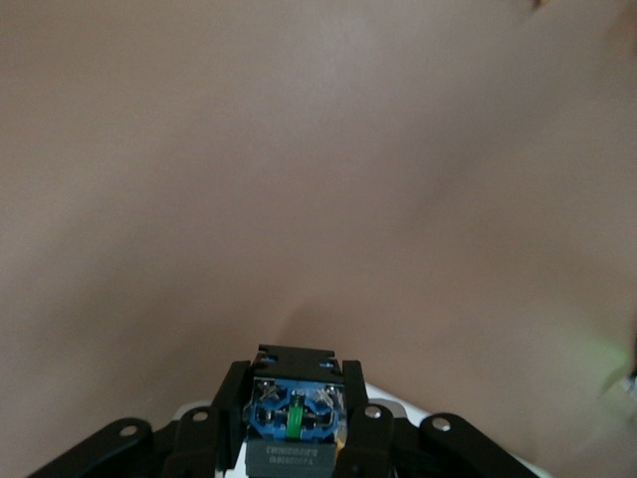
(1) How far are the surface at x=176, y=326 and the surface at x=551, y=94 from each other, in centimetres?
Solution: 55.8
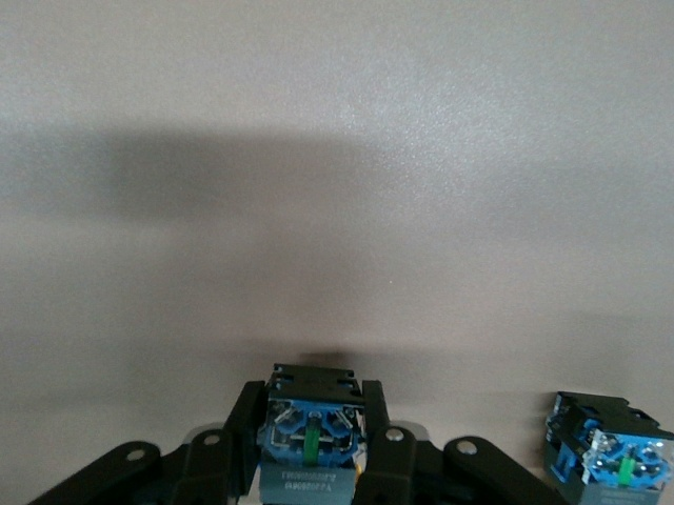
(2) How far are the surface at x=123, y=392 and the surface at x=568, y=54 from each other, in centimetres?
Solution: 21.5
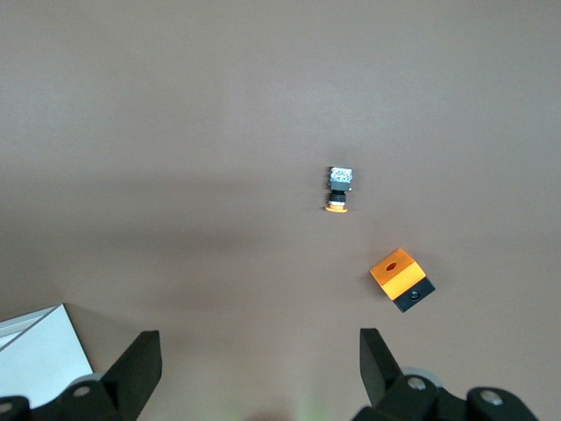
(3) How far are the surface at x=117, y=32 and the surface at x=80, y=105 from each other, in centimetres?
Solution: 13.7
